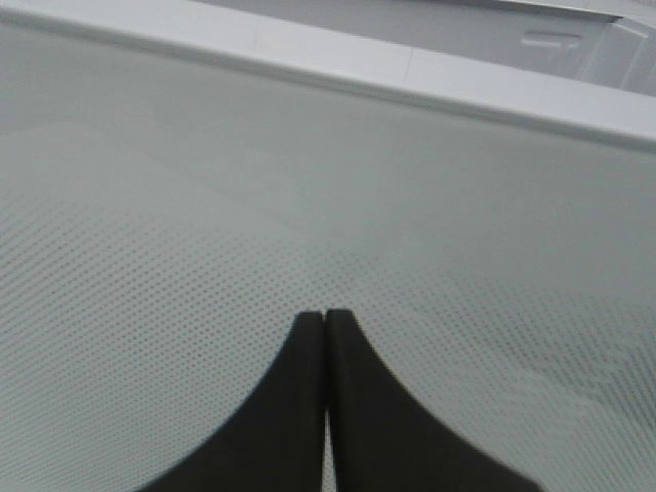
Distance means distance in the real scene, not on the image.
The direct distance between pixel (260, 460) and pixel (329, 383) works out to 32 mm.
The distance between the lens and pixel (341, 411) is 78 mm.
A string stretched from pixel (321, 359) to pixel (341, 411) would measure 19 mm.
